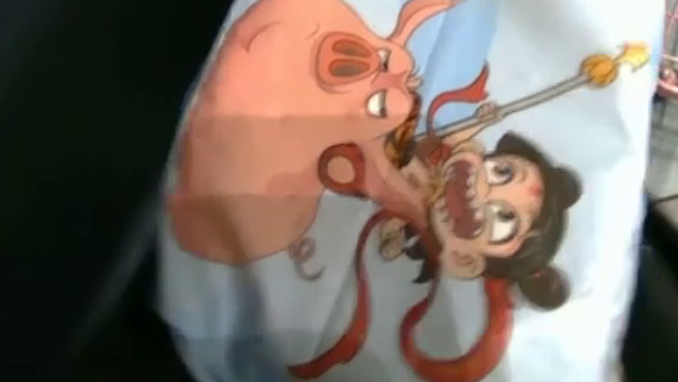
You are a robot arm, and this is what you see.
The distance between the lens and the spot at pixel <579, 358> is 7.9 cm.
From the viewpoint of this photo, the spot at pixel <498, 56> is 9.1 cm away.
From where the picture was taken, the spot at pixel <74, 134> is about 23.4 cm away.
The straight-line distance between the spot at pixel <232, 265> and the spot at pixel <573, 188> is 5.3 cm.
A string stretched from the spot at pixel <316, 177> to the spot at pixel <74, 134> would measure 17.7 cm.
